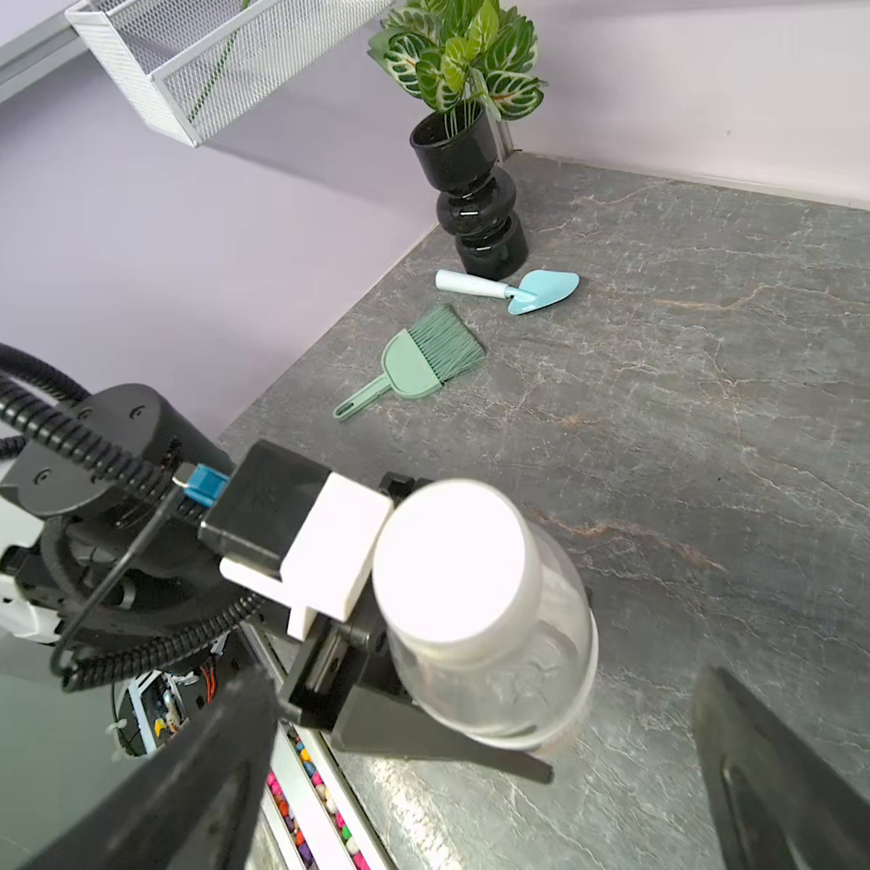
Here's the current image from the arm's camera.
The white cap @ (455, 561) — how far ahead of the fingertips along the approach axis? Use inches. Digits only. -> 1.2
